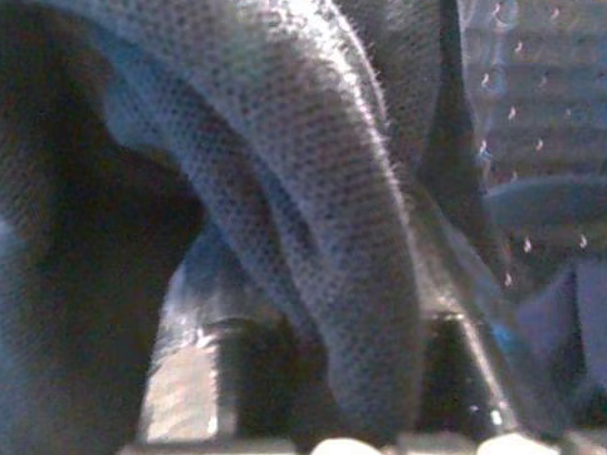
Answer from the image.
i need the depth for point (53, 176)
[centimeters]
6.4cm from the camera.
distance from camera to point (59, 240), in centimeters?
It's about 7.0cm away.
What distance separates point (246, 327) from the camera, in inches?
Roughly 2.1in from the viewpoint.
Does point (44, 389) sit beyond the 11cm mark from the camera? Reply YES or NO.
NO
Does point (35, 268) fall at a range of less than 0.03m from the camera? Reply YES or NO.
NO
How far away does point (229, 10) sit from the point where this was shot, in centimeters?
The camera is 4.7cm from point (229, 10).
